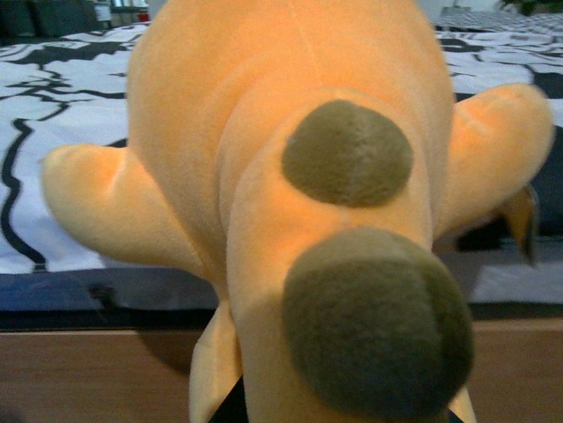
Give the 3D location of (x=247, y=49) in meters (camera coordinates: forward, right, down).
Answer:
(0.087, -0.009, -0.041)

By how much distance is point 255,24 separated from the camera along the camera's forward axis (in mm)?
89

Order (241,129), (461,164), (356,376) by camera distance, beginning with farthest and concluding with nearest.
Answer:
1. (461,164)
2. (241,129)
3. (356,376)

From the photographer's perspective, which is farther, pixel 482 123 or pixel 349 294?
pixel 482 123

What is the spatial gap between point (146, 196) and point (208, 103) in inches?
1.39

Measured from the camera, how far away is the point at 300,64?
81 mm

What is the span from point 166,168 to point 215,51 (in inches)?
1.34

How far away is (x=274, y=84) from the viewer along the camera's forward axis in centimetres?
7.9

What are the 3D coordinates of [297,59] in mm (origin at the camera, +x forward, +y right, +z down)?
(82, 4, -37)

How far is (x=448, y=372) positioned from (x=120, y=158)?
0.345 ft

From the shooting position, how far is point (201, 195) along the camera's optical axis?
0.295ft

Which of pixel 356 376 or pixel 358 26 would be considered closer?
pixel 356 376

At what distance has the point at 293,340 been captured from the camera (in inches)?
2.10

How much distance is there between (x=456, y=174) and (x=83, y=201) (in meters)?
0.12

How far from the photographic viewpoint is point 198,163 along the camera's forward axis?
0.291 ft

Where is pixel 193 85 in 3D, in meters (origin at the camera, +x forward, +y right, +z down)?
(0.090, -0.023, -0.034)

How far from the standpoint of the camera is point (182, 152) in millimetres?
93

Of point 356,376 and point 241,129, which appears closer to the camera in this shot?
point 356,376

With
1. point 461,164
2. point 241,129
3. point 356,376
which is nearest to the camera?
point 356,376

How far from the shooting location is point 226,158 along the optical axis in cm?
7.9

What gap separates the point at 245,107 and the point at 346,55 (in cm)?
2.7

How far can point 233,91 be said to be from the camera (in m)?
0.08
